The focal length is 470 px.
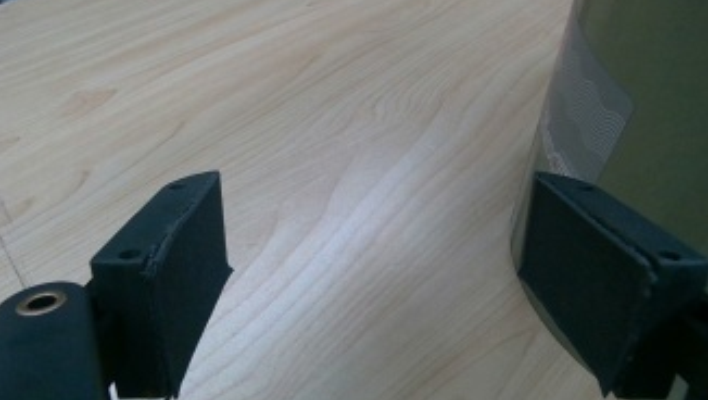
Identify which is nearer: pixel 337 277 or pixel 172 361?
pixel 172 361

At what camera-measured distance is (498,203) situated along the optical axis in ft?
0.854

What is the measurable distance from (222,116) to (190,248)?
0.236 meters

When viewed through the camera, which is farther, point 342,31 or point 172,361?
point 342,31

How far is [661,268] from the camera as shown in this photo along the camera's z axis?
0.222 feet

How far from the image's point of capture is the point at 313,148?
28.4 cm

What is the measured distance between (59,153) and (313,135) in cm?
15.4

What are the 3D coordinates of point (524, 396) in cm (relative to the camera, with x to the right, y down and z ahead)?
(7.0, 8.1, 19.6)

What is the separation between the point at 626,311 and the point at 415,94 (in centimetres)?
26.1

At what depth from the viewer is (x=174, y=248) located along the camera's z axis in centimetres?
7.5

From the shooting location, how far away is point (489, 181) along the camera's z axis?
0.270 meters

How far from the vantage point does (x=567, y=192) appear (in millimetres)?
90

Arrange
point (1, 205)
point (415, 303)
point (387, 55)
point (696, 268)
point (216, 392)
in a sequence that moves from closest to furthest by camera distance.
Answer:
point (696, 268)
point (216, 392)
point (415, 303)
point (1, 205)
point (387, 55)

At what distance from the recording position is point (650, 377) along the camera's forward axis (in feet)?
0.241

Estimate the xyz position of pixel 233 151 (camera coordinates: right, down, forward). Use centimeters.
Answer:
(-7.3, -2.9, 28.2)

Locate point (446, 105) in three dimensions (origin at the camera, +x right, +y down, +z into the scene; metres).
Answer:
(0.060, -0.062, 0.313)

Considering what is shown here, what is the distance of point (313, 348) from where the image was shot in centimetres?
20.7

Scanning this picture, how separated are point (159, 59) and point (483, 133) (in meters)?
0.236

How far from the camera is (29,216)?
0.814ft

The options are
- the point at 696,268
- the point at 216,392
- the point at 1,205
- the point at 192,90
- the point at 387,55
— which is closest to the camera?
the point at 696,268

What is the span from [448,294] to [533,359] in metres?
0.045

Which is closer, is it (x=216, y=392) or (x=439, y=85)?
(x=216, y=392)

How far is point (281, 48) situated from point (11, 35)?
216mm
